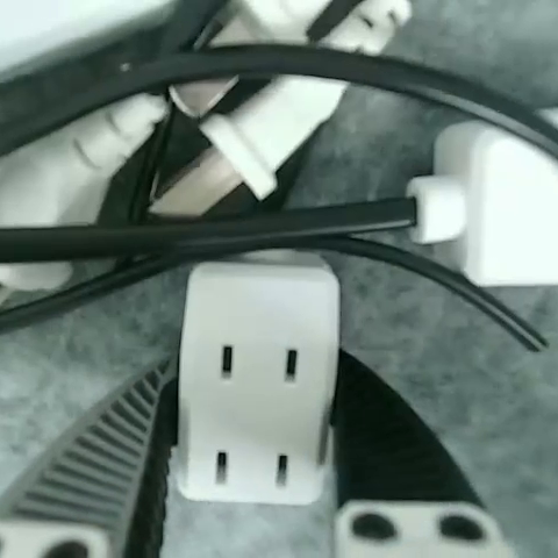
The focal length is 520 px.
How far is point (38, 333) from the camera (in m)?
0.119
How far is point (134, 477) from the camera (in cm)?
8.6
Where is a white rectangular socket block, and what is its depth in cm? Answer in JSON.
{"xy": [259, 343], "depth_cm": 10.4}
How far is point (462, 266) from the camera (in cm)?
11.2
